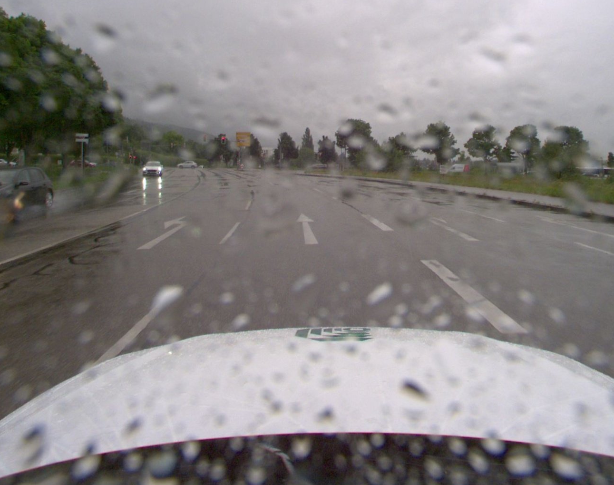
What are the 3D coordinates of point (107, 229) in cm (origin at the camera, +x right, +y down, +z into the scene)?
(-520, -41, 1252)

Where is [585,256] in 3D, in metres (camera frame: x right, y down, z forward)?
(4.63, 0.21, 7.63)

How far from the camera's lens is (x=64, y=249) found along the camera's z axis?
9.25m

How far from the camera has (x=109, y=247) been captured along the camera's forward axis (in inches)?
368

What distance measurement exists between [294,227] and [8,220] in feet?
29.8

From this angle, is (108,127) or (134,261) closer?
(134,261)

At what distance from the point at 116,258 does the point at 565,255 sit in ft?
24.8

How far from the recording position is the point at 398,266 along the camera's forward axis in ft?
23.0

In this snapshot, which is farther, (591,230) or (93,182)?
(93,182)

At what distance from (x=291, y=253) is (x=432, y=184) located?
24.0 meters

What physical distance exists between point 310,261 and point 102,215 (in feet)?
32.1

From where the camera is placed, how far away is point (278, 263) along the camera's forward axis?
7.46 meters

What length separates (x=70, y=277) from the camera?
7.03 metres

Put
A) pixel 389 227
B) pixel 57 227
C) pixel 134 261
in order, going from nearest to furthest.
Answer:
pixel 134 261 < pixel 389 227 < pixel 57 227

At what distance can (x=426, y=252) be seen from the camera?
25.8 feet

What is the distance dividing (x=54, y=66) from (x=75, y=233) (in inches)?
1106

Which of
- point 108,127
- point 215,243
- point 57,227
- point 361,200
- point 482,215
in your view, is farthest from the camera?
point 108,127

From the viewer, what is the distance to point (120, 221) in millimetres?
13142

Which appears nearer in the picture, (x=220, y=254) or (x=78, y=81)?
(x=220, y=254)

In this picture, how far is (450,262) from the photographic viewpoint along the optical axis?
7.12m

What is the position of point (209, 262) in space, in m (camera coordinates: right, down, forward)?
(-1.54, 0.26, 7.64)

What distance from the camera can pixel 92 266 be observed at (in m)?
7.61

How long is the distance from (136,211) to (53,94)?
2272 cm
